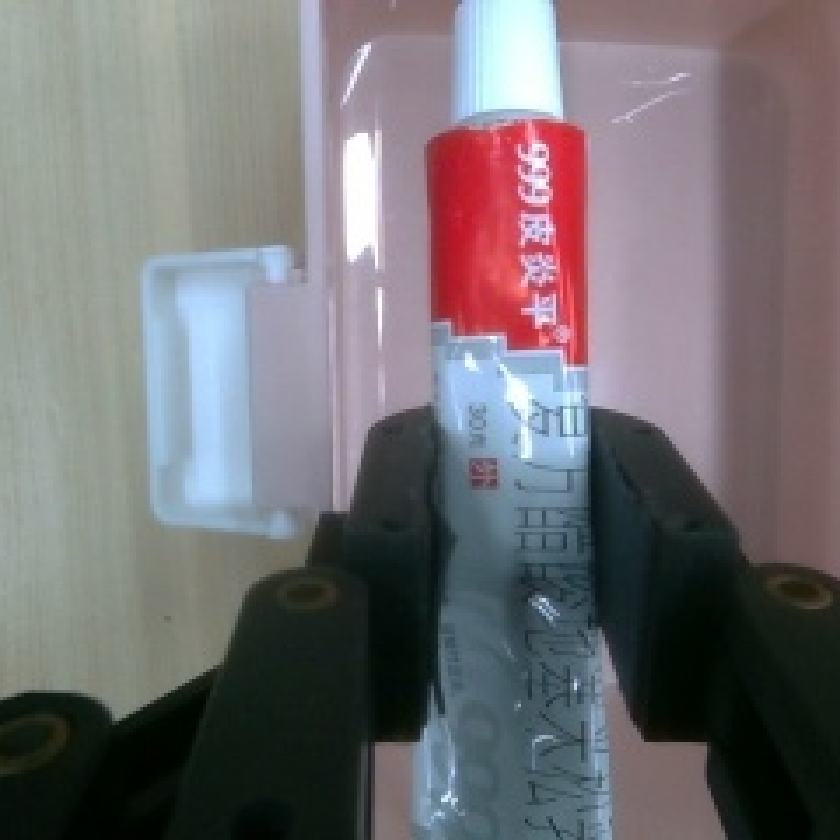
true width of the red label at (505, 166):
1.6 cm
